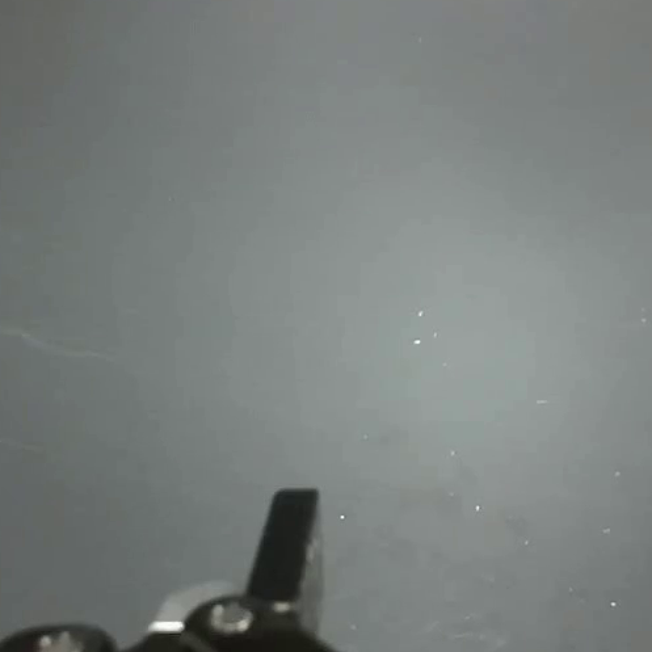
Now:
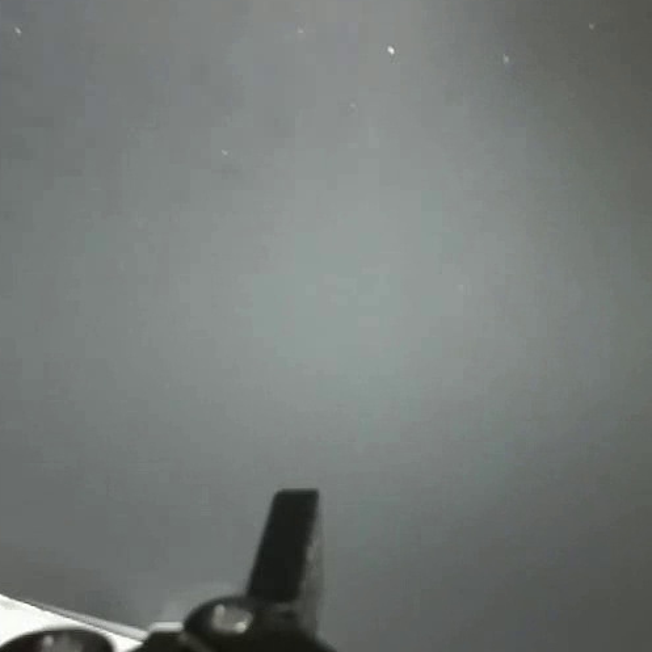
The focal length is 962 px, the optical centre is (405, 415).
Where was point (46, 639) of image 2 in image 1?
on the gripper
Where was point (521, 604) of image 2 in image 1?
out of view
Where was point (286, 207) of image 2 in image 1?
out of view
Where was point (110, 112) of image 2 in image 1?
out of view
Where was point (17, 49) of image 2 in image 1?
out of view
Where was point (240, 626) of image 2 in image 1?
on the gripper
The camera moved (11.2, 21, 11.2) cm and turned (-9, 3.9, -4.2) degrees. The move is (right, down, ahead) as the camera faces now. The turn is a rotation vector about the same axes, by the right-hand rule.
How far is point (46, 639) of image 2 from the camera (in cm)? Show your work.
Same point in image 1: it moves with the camera, so can't triangulate
Estimated depth ≈ 10.7 cm
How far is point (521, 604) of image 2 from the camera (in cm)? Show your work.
Same point in image 1: out of view, so can't triangulate
Estimated depth ≈ 50.7 cm
